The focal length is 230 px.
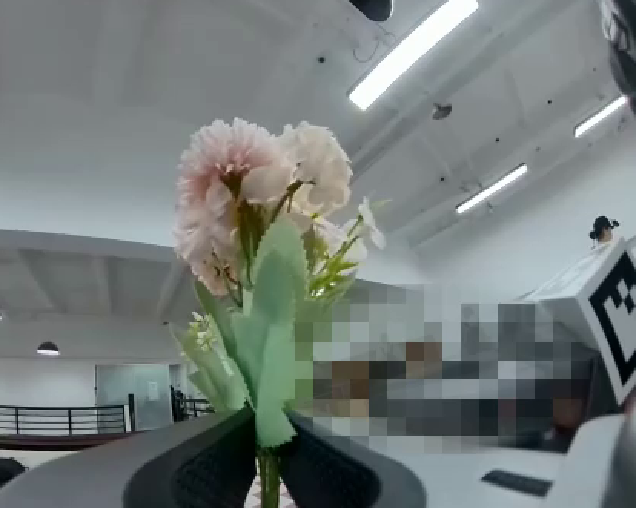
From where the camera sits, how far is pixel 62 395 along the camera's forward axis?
3.006 meters

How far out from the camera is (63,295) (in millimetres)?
3324

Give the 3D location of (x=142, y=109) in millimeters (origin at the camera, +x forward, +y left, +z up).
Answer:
(1984, 1825, 1750)

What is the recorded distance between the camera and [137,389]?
5.199 meters

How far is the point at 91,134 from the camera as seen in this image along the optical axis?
1.601 metres

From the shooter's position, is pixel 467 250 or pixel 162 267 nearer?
pixel 162 267

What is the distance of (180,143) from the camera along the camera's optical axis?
2.274m

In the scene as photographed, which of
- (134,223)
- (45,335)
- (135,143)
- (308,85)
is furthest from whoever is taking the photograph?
(45,335)

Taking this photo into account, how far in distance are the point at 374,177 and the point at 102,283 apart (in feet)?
19.541

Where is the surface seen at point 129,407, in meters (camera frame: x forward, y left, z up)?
(3.851, 4.763, -3.951)

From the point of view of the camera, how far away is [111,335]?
4.670m

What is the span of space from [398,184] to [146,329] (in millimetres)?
7545

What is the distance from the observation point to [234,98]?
93.46 inches

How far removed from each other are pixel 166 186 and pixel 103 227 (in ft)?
2.514

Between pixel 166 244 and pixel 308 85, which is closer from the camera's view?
pixel 166 244

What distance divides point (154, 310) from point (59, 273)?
112.34 inches

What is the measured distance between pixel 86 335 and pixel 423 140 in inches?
351.11

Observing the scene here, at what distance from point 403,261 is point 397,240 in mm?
575

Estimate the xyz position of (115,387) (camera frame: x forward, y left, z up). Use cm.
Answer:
(468.0, 623.9, -411.7)

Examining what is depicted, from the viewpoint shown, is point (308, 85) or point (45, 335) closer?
point (308, 85)

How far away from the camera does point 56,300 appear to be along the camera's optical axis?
3284 mm

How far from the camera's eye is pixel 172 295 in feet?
16.285

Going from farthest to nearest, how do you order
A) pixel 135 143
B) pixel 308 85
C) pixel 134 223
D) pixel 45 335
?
pixel 45 335 → pixel 308 85 → pixel 135 143 → pixel 134 223
